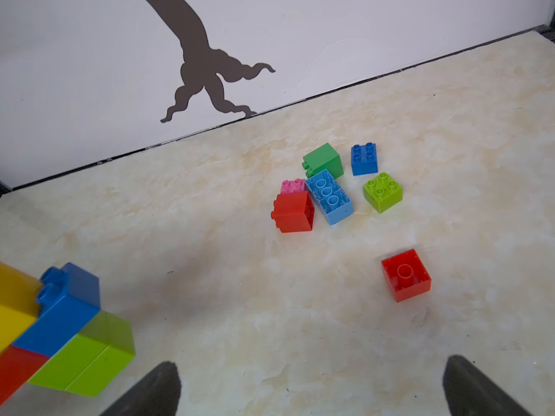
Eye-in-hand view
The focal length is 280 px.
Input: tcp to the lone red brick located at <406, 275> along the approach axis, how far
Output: 13.6 cm
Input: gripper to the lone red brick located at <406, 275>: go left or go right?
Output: right
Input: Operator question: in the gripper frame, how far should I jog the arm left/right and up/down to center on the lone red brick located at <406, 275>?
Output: 8.3 cm right / 6.4 cm down
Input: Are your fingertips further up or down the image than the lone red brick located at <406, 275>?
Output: down
